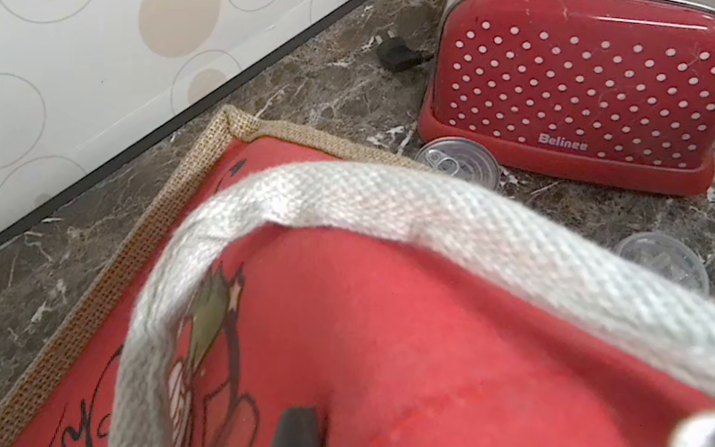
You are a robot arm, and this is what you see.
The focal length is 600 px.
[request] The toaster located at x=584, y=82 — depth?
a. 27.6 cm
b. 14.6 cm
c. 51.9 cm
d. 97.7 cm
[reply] c
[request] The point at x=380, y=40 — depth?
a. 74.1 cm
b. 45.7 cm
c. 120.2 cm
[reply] a
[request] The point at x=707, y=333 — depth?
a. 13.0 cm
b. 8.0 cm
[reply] b
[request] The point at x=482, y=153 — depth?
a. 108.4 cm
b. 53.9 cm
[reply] b
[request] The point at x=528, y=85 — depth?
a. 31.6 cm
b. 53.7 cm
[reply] b
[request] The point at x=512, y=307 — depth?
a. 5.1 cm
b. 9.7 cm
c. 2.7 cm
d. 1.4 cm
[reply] b
